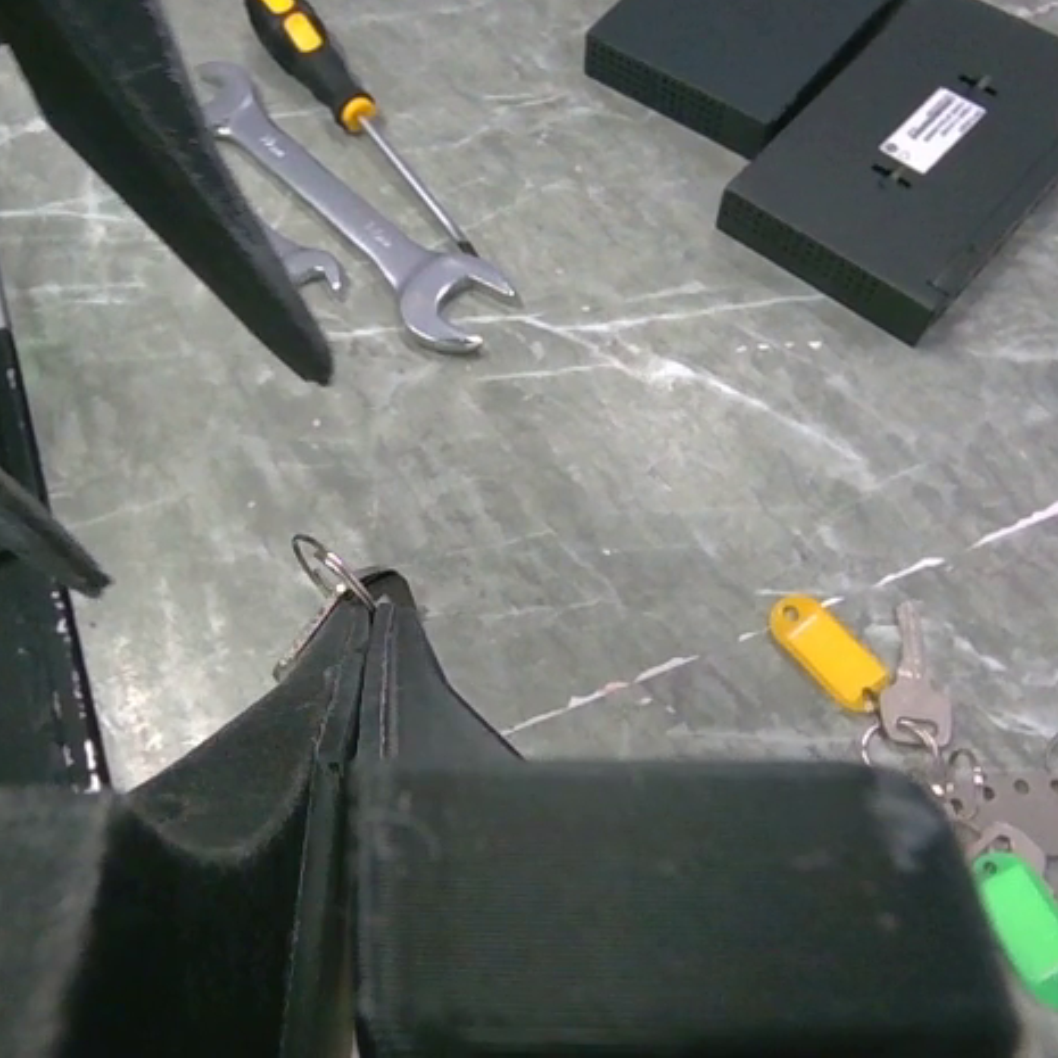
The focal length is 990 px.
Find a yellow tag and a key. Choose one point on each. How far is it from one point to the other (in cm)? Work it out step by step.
Yellow tag: at (811, 631), depth ≈ 35.5 cm
Key: at (911, 706), depth ≈ 34.0 cm
Offset in the image plane ≈ 3.8 cm
Depth offset = 35.5 - 34.0 = 1.5 cm
Total distance = √(offset in the image plane² + depth offset²) = √(3.8² + 1.5²) = 4.1 cm
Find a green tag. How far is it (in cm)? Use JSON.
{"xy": [1052, 956], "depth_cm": 30.3}
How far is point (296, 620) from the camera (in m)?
0.382
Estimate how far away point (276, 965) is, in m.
0.056
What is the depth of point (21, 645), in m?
0.389
